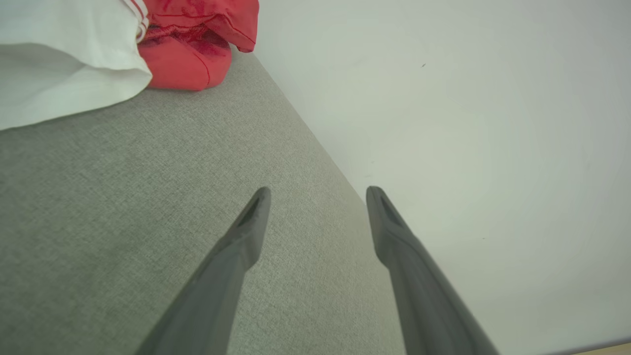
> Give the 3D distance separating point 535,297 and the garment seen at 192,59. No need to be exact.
126 cm.
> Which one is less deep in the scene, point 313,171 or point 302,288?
Point 302,288.
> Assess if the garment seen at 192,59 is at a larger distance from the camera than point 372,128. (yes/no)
No.
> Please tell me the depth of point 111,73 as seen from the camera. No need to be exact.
15 cm.
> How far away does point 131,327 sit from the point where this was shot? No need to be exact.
12 cm.
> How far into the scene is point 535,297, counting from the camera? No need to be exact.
86 cm.
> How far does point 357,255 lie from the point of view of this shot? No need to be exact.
35 cm.
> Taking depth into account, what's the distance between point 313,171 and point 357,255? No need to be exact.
14 cm.
